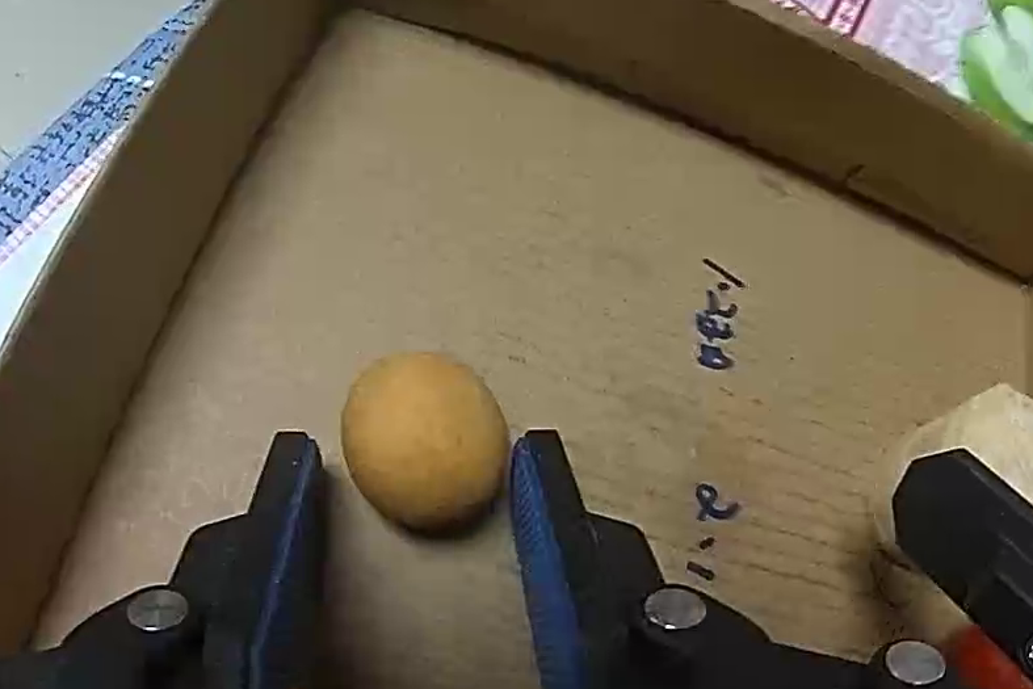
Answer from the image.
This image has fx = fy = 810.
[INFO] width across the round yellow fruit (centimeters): 2.6
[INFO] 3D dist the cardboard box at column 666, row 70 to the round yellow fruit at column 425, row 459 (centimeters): 9.7
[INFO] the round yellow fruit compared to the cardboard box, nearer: round yellow fruit
